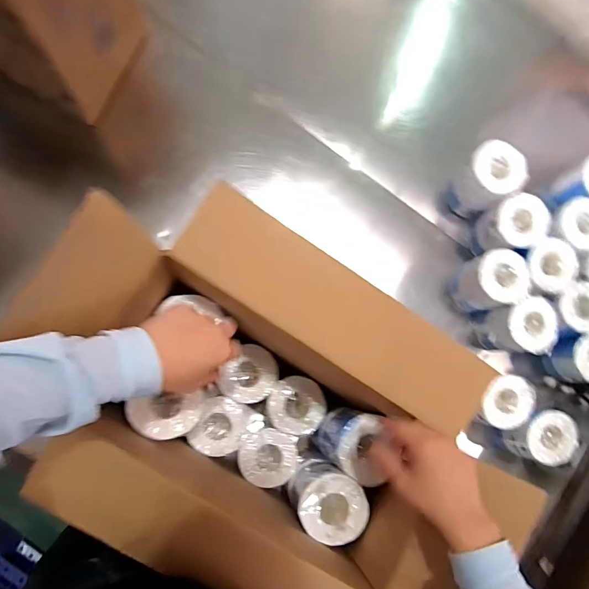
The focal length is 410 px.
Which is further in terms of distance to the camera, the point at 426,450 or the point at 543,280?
the point at 543,280

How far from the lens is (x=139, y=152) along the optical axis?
0.847 metres

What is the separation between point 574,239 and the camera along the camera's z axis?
77.3cm

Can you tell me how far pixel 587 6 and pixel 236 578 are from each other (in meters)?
1.415

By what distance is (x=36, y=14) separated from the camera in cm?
58.6

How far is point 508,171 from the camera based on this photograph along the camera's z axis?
753mm

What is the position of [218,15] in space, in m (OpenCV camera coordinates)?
(-0.143, -0.506, 0.874)

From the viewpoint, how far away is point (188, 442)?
0.599m

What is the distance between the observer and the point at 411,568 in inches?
15.80

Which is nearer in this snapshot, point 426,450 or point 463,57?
point 426,450

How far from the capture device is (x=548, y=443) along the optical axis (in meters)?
0.697

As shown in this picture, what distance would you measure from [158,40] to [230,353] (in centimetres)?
71.5

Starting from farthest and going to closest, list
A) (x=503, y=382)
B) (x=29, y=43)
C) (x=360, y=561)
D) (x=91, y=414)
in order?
(x=503, y=382)
(x=29, y=43)
(x=360, y=561)
(x=91, y=414)

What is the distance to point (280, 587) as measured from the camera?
40.1cm

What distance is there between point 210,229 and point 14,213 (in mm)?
767

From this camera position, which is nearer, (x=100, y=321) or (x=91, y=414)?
(x=91, y=414)

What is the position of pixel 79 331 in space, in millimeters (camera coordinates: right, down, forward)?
(-206, 40, 391)

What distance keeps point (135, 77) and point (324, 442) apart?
74.9cm

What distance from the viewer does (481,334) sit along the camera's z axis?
797 mm

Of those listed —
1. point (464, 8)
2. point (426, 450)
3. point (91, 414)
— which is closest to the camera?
point (91, 414)

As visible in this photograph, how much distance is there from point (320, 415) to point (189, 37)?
72.7 cm

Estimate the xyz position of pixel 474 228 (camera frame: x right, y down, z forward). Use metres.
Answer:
(0.354, -0.116, 0.829)

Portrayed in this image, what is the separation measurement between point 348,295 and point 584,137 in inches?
52.89
